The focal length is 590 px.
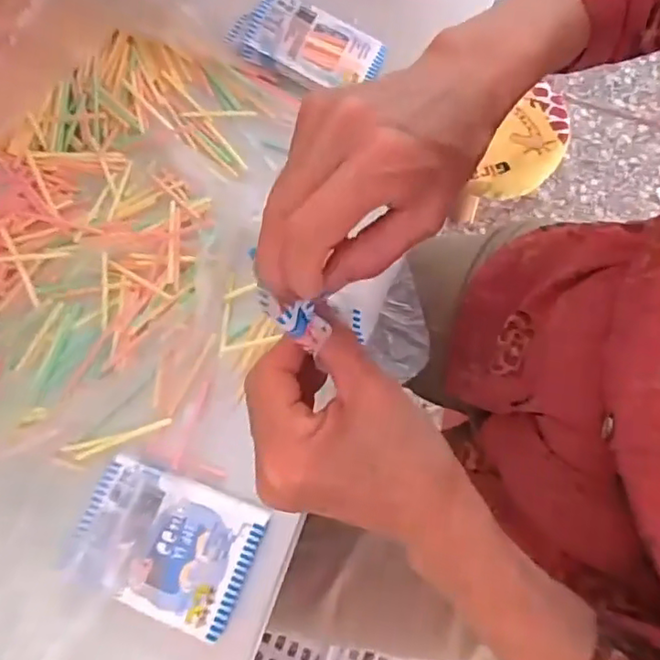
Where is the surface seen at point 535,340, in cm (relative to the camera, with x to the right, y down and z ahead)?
(15.0, 0.5, 42.2)

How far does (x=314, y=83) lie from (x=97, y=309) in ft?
0.769

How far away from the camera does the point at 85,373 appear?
417 mm

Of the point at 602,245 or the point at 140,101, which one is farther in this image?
the point at 140,101

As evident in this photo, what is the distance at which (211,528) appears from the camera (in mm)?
388

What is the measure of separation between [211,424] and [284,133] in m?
0.220

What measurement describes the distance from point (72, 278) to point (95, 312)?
32 millimetres

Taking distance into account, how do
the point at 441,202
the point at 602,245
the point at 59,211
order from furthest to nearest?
1. the point at 59,211
2. the point at 602,245
3. the point at 441,202

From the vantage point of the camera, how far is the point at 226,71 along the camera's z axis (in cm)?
46.1

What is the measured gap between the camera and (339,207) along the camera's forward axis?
0.702ft

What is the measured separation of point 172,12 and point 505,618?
1.487 ft

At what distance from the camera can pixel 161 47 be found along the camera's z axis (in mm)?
459

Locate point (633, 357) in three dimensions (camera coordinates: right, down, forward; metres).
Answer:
(0.151, 0.013, 0.286)

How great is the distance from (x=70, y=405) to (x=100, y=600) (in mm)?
118

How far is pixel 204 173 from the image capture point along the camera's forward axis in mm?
445

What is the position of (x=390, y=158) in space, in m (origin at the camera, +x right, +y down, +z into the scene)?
(0.023, -0.064, 0.210)

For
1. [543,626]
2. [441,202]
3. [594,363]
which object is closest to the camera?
[441,202]

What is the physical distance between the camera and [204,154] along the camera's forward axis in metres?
0.450

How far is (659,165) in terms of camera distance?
1.114 metres

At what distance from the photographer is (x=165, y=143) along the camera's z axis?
45.3cm

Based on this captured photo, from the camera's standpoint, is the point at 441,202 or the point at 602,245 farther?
the point at 602,245

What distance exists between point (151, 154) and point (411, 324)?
0.240 m
